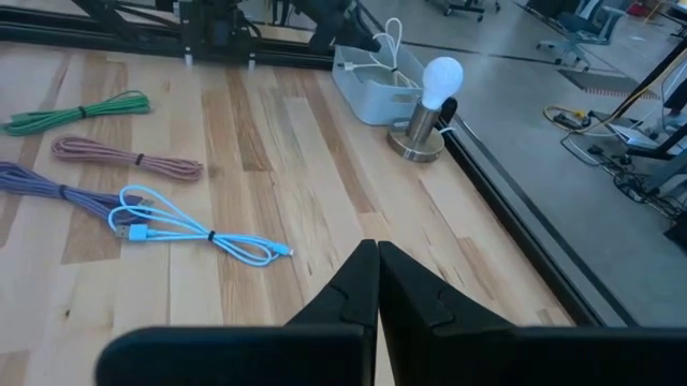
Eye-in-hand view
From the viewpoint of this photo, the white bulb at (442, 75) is 20 inches away.
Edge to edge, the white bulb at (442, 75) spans 2 inches.
